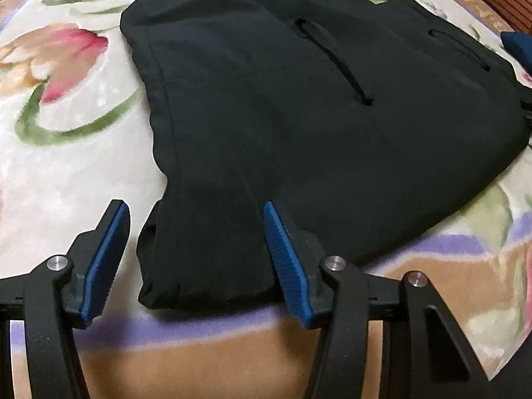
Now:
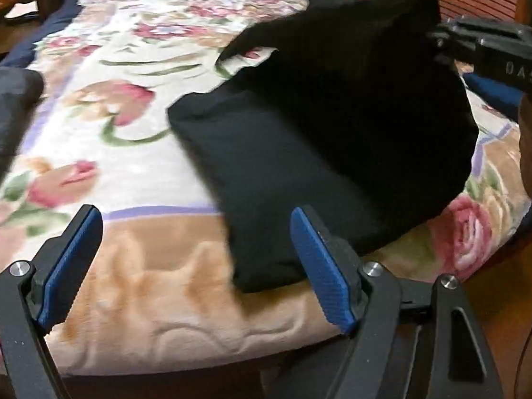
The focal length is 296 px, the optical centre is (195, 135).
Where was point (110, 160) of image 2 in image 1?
[19, 183]
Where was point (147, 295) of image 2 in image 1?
out of view
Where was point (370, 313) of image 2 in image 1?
on the gripper
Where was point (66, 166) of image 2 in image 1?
out of view
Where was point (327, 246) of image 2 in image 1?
on the gripper
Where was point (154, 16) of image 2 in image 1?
out of view
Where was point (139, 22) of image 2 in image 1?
out of view
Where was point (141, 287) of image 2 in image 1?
out of view
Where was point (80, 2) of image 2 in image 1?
out of view
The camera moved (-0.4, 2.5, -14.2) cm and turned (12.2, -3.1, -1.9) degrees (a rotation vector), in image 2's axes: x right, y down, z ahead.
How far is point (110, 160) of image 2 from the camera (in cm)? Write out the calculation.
Same point in image 1: (19, 183)
Lens distortion: too large to triangulate
Depth ≈ 27.0 cm
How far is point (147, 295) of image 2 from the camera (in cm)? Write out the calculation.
Same point in image 1: out of view, so can't triangulate
Depth ≈ 15.5 cm
